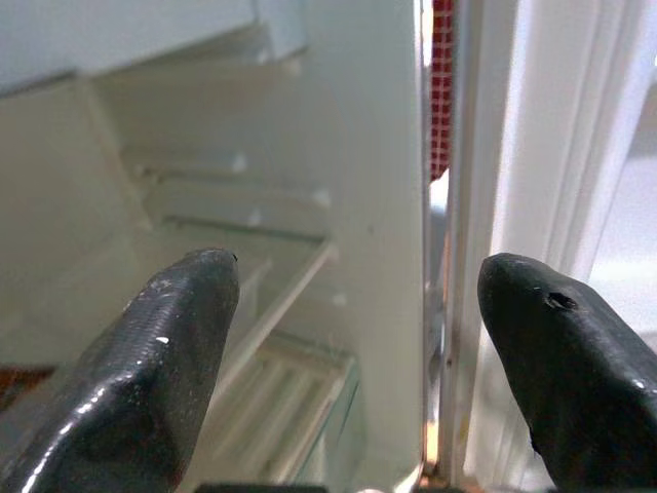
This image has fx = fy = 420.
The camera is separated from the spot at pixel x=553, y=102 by 22.8 cm.
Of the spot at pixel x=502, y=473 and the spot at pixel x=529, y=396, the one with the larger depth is the spot at pixel x=502, y=473.
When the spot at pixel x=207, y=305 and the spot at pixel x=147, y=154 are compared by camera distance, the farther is the spot at pixel x=147, y=154.
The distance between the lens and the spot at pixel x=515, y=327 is 8.5 cm.
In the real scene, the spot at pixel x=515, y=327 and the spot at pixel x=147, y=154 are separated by 43.7 cm, point to point.
